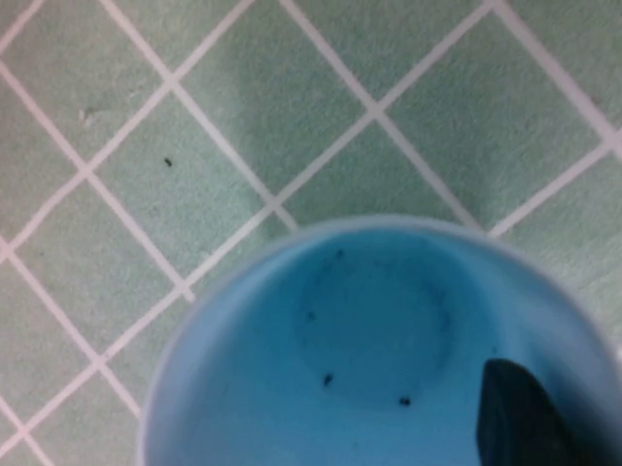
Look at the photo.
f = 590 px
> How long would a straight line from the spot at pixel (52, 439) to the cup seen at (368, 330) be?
The distance is about 13.6 cm.
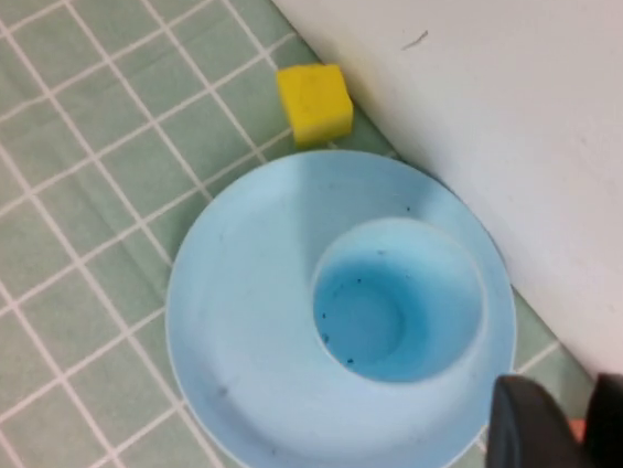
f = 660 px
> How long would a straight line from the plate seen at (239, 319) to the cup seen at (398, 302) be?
The distance is about 9.1 cm.
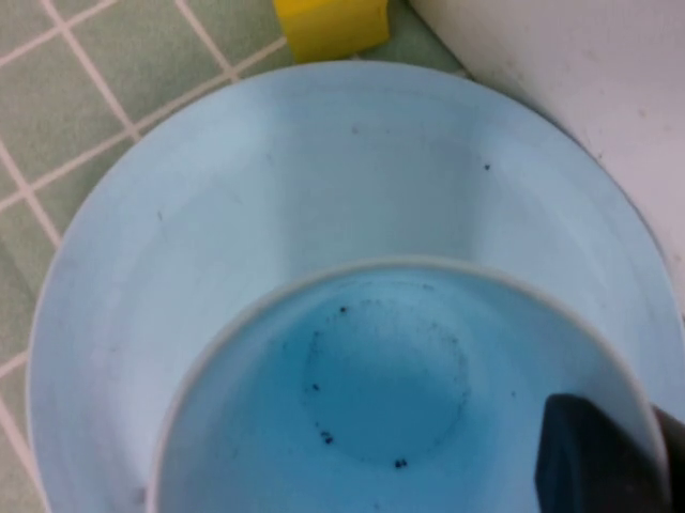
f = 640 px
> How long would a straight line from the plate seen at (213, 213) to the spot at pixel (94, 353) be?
The distance is about 6.0 cm.
